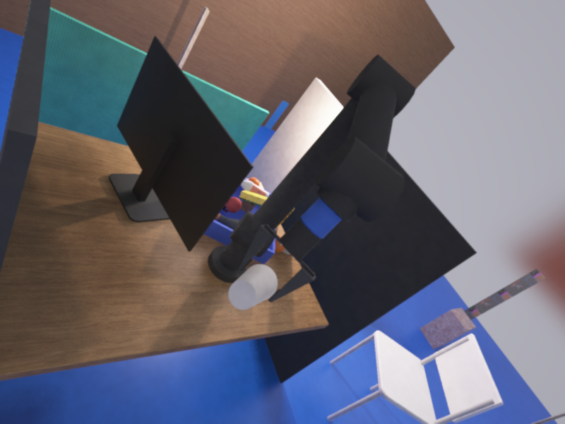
Of the monitor at pixel <181, 155> and the bottle at pixel <253, 188>, the camera is closer to the monitor.
In this photo, of the surface at <185, 220> and the surface at <266, 157>, the one closer to the camera is the surface at <185, 220>.
The cup at pixel <253, 287> and the bottle at pixel <253, 188> are 899 mm apart.
The camera sees the cup at pixel <253, 287> at a depth of 570 mm.
Taking depth into account, the surface at <193, 131> and the monitor at pixel <181, 155> are 90 mm apart.
